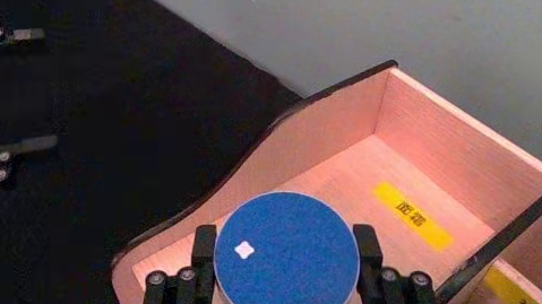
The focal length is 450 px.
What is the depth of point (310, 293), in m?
0.14
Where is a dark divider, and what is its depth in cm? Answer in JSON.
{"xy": [499, 237], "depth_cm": 18.4}
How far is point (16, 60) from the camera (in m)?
0.50
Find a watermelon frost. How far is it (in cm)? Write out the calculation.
Location: (278, 276)
Edges: (214, 261), (358, 261)
Size in the image = 358 − 214 = 144 px
True size ≈ 4.7 cm
Depth = focal length × true size / size in the image = 450 × 4.7 / 144 = 14.7 cm
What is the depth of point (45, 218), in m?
0.34
